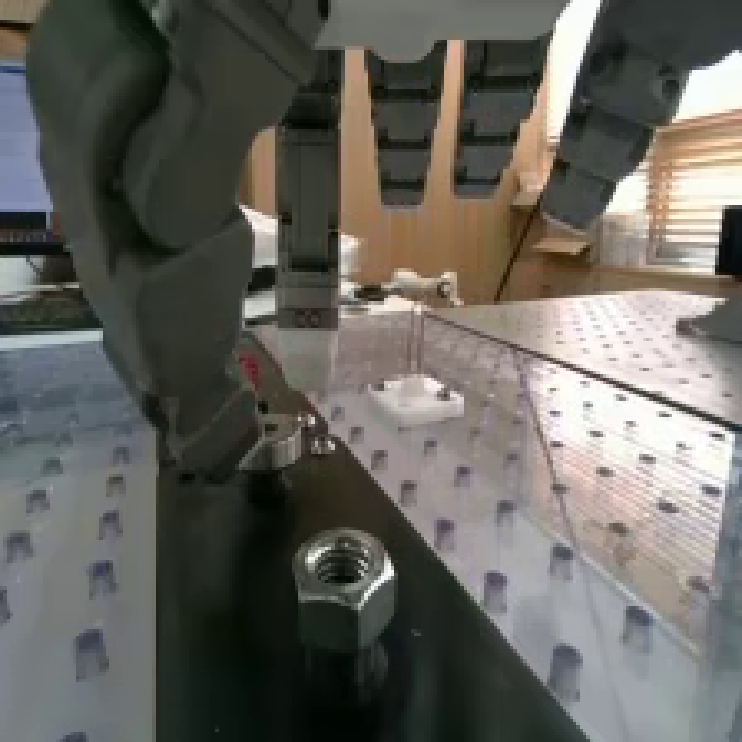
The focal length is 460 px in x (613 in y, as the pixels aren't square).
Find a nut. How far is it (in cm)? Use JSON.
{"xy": [352, 607], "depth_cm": 7.8}
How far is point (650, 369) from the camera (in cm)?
30.1
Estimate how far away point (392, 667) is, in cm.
8.9
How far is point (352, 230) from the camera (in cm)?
263.3
